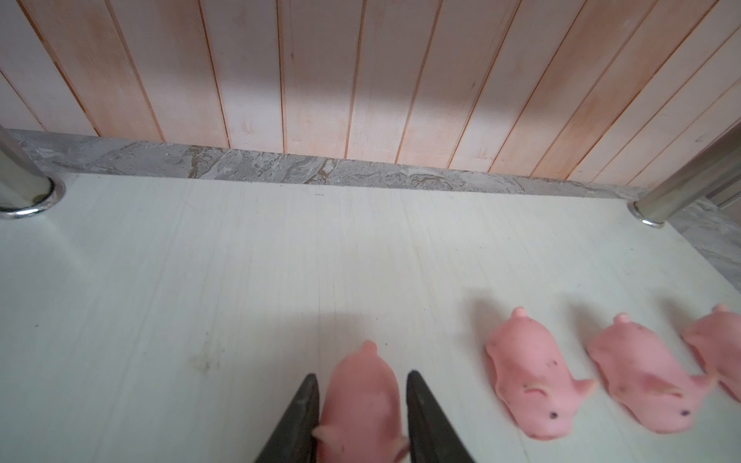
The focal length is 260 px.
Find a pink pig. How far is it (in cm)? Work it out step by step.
Position in the image: (538, 389)
Edge pixels: (506, 405), (560, 353)
Apparent size = sqrt((560 - 506)^2 + (405 - 353)^2) = 75 px
Physical size: about 3.2 cm
Distance from the camera = focal length * physical size / apparent size = 260 * 3.2 / 75 = 11.1 cm
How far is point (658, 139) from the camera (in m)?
0.359
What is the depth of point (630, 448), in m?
0.119
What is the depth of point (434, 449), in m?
0.062
